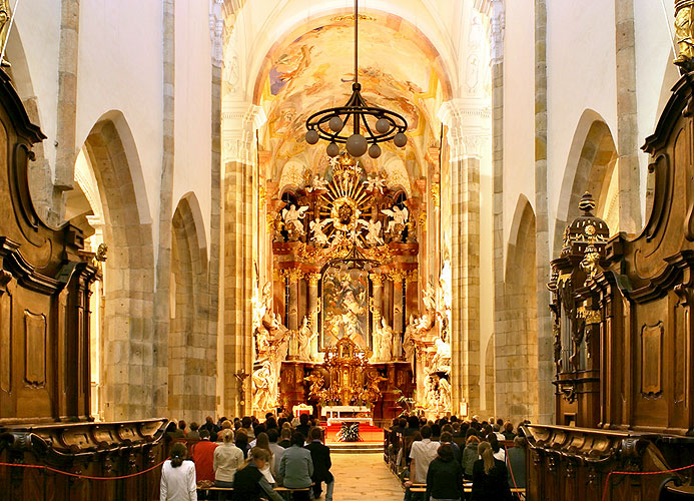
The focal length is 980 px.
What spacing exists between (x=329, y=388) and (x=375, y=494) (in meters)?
21.5

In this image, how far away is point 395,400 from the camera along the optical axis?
117 ft

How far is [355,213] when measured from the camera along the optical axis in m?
37.3

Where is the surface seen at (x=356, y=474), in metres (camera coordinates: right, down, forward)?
(0.16, 4.07, 17.89)

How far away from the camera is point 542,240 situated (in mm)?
15109

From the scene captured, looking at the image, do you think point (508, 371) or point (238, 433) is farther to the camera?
point (508, 371)

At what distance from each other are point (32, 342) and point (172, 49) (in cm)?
820

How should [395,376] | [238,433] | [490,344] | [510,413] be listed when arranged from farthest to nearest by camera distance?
[395,376] > [490,344] > [510,413] > [238,433]

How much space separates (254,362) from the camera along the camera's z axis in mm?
25156

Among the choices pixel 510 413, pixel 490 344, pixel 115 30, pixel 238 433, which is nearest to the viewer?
pixel 238 433

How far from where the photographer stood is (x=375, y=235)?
37344 millimetres

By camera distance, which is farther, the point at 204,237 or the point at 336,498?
the point at 204,237

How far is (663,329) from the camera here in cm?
801

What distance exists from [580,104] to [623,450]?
7.69 m

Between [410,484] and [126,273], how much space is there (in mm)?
6264

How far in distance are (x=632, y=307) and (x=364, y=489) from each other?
7.20m

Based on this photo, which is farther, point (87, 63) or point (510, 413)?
point (510, 413)

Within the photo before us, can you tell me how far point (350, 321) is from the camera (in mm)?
37250

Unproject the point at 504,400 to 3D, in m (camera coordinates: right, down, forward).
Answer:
(2.91, 2.77, 18.19)

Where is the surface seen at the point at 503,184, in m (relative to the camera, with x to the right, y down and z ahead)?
(2.96, -1.24, 18.67)

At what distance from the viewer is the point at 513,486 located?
432 inches

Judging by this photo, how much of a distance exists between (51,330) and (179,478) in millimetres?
2420

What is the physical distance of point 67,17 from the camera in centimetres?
1097
